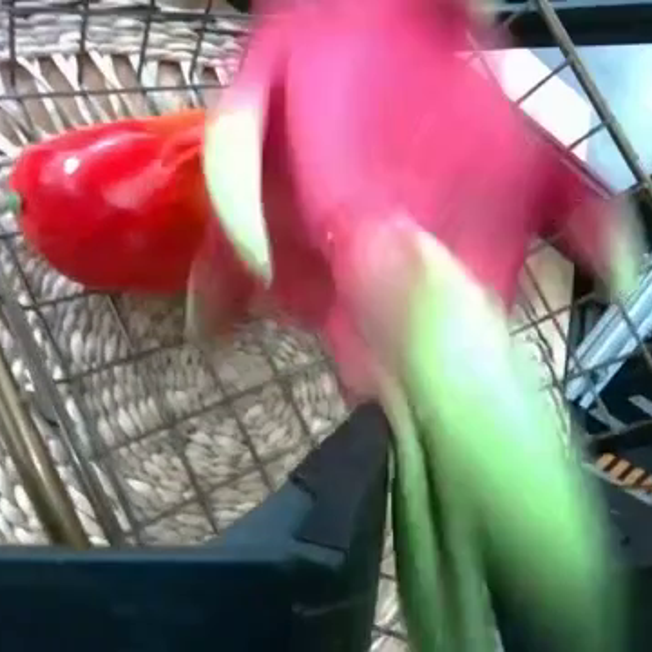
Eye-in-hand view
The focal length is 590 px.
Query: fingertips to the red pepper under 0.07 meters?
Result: no
